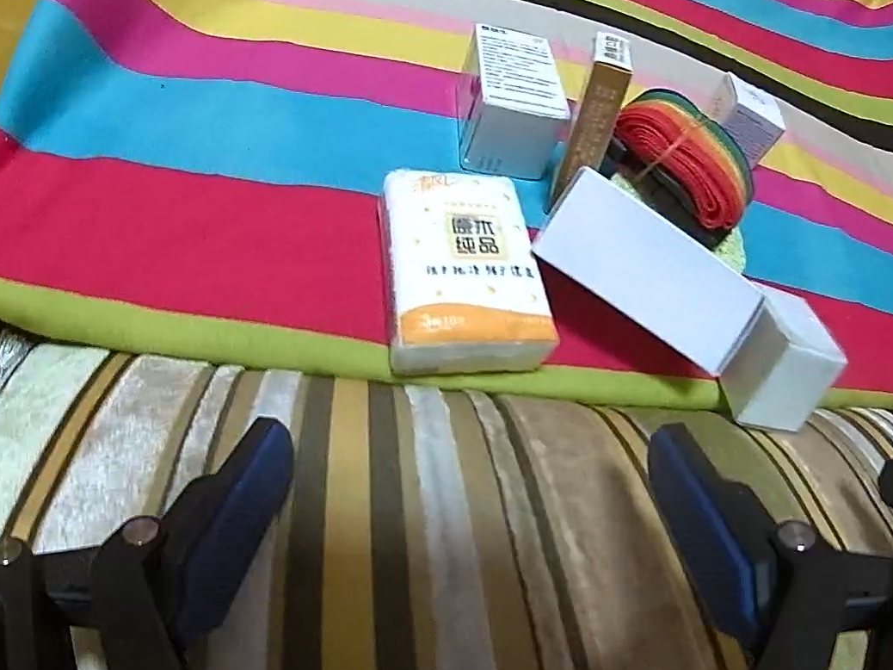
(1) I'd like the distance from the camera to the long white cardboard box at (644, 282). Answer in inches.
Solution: 6.9
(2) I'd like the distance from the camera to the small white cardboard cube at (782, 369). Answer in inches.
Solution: 6.5
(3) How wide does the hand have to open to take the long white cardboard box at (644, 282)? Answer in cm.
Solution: 3.5
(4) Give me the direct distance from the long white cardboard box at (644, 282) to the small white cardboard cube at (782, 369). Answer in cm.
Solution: 6.2
